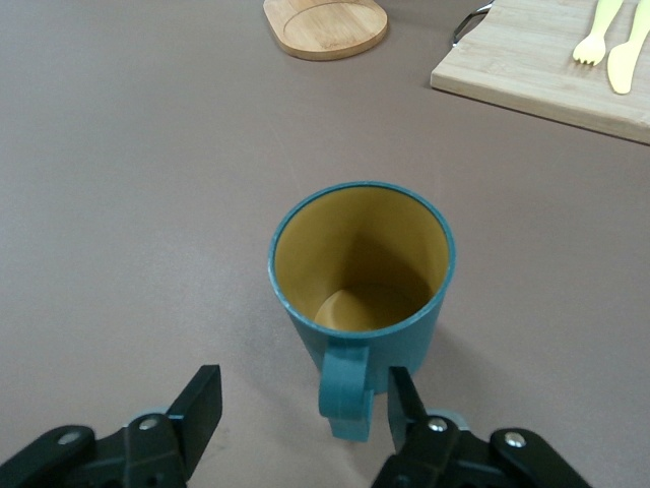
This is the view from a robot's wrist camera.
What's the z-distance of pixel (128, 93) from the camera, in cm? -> Pixel (128, 93) sits about 46.6 cm away.
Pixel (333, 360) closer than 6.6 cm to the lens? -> no
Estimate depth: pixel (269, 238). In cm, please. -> Looks like 31.0 cm.
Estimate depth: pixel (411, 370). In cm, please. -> The depth is 21.7 cm.
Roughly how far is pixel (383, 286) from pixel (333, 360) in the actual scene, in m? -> Close to 0.119 m.
